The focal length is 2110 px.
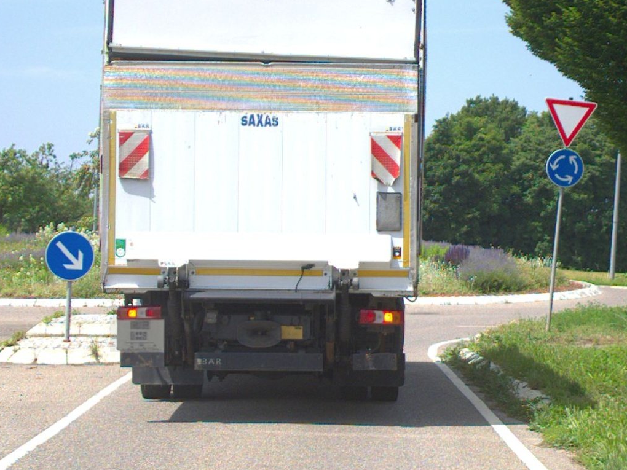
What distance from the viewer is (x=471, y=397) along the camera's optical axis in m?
19.9

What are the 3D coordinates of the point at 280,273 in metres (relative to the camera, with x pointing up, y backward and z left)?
(-0.30, -16.55, 0.26)

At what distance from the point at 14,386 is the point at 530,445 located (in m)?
6.79

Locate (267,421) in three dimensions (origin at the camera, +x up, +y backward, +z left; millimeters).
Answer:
(-1508, -17095, 372)

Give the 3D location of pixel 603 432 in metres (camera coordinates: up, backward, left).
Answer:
(-1.47, -15.67, -2.17)

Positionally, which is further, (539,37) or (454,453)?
(539,37)

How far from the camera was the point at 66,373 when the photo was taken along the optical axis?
74.6 feet

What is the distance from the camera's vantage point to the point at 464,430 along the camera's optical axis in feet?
54.9

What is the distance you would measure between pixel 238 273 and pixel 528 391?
4.69 meters

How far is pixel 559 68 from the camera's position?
108 feet

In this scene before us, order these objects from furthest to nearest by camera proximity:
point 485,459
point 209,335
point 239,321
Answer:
1. point 209,335
2. point 239,321
3. point 485,459

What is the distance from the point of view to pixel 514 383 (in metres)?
20.3

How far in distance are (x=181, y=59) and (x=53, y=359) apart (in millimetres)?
8426

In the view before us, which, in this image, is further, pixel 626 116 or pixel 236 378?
pixel 626 116

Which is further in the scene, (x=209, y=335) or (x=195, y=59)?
(x=209, y=335)

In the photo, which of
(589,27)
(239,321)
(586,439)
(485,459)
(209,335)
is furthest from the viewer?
(589,27)

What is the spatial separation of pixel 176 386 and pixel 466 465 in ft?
17.0

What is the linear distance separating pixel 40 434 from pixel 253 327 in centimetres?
203

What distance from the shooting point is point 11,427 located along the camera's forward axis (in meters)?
16.3

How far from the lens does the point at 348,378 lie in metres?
19.1

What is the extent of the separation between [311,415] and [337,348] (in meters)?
1.04

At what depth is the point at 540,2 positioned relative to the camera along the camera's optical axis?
33840 mm

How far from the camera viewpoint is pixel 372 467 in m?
13.9
